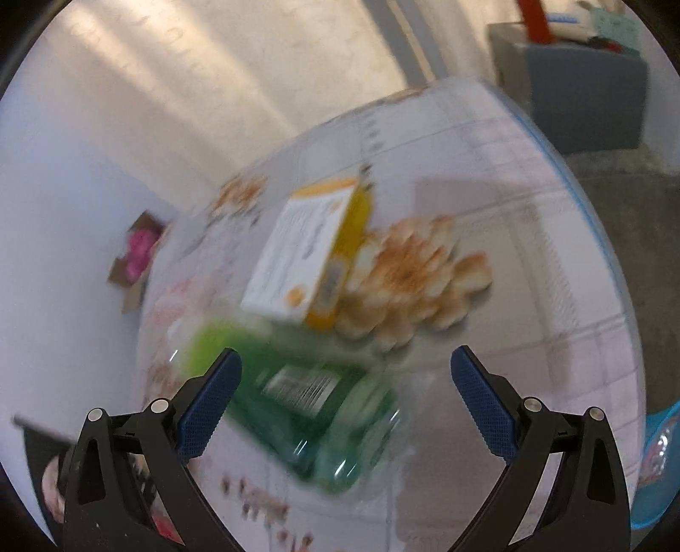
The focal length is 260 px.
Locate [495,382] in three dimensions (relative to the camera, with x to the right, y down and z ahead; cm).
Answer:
(5.1, 3.6, 7.6)

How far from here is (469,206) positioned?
0.172 m

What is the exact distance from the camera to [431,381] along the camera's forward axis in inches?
5.45

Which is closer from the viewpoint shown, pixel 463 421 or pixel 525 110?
pixel 463 421

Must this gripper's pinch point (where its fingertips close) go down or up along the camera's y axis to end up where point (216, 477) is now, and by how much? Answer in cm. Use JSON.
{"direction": "down", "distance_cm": 15.4}

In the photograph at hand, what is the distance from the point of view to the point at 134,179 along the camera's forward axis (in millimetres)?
884

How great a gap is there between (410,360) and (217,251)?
0.978ft

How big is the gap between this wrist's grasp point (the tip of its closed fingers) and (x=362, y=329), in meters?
0.047

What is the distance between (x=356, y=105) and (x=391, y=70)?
7.18 inches

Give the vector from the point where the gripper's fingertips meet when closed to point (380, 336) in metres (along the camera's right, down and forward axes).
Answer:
(0.019, 0.000, 0.037)

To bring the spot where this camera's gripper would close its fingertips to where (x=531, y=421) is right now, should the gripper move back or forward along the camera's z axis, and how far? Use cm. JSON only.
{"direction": "back", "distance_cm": 7.4}

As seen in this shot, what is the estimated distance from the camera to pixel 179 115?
30.20 inches

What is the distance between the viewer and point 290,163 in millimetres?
331

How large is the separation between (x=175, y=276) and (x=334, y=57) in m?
0.785

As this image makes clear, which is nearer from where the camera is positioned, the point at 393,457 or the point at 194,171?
the point at 393,457

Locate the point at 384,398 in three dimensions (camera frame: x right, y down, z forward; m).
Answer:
(0.021, 0.072, 0.147)

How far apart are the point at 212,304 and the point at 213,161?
3.367 ft

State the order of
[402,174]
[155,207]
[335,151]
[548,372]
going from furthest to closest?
1. [155,207]
2. [335,151]
3. [402,174]
4. [548,372]

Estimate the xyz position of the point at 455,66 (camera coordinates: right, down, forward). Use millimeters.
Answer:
(329, -656, 558)

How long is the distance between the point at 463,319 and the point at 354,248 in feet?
0.324

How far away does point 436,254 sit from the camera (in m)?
0.171

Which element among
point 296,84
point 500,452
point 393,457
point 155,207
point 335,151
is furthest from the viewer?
point 155,207

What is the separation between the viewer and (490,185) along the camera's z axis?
0.555ft

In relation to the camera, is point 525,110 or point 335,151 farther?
point 525,110

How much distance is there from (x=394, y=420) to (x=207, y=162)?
1271mm

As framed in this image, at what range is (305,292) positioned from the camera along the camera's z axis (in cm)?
17.3

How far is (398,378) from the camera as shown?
0.149 m
